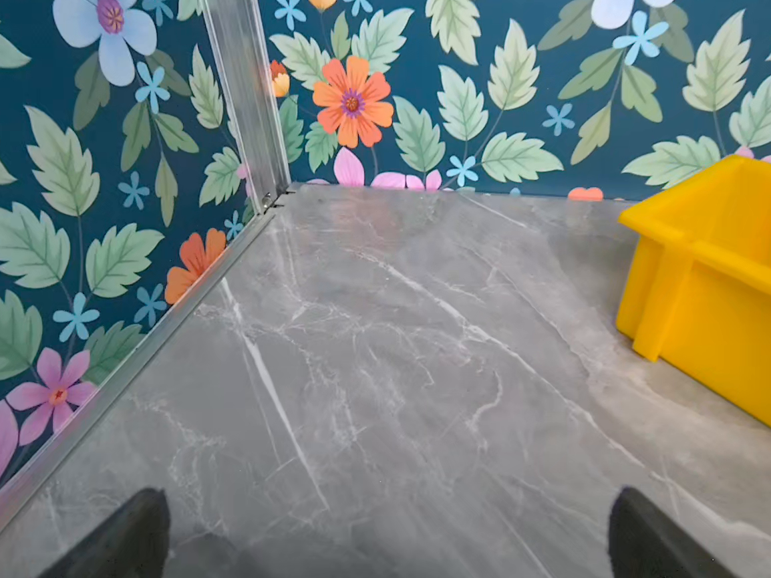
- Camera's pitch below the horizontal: 36°
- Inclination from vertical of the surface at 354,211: 90°
